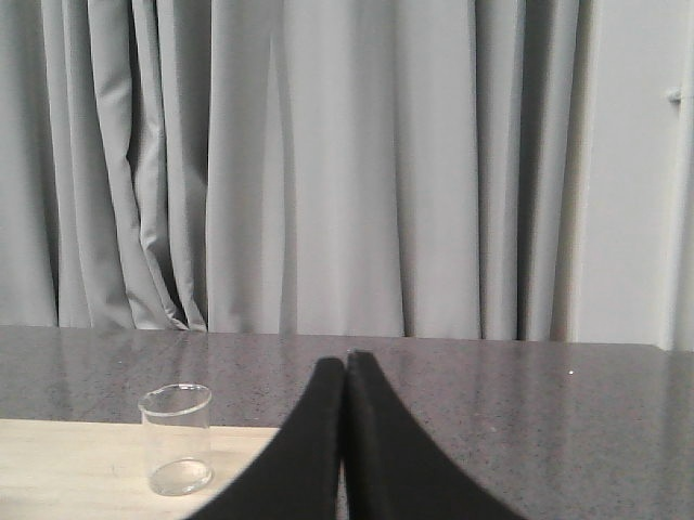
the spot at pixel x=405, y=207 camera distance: 783 millimetres.
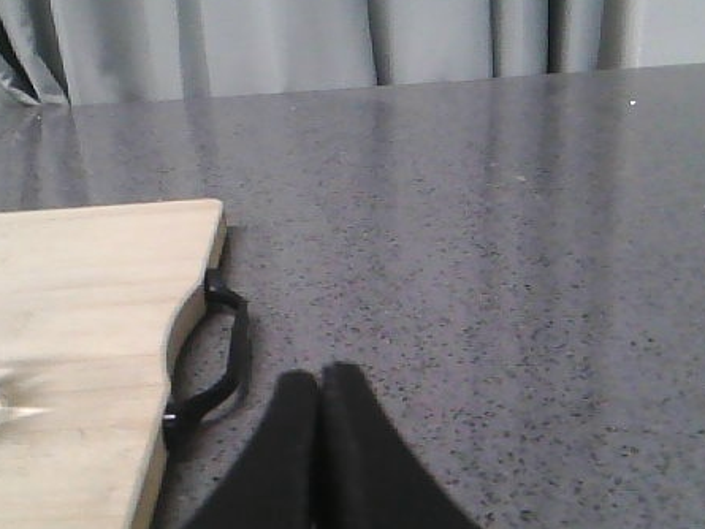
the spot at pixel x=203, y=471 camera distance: 253 millimetres.
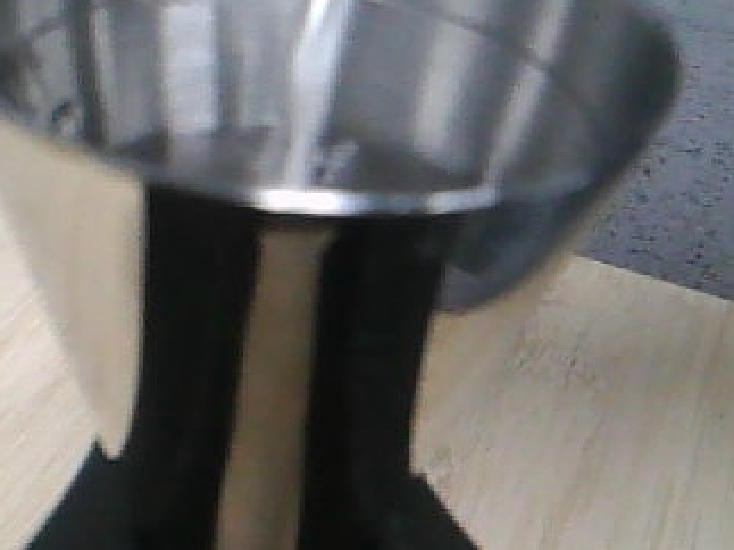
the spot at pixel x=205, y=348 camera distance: 68 millimetres.
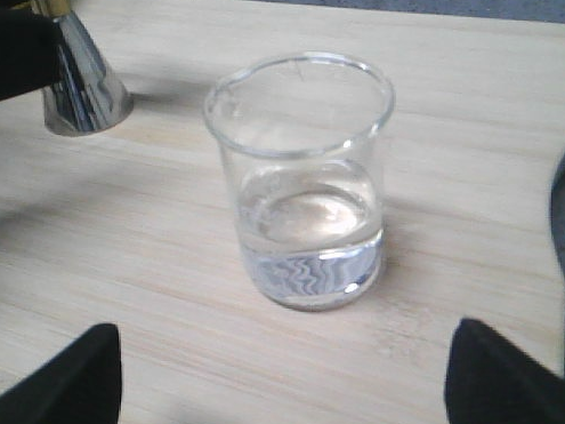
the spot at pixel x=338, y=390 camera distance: 145 millimetres.
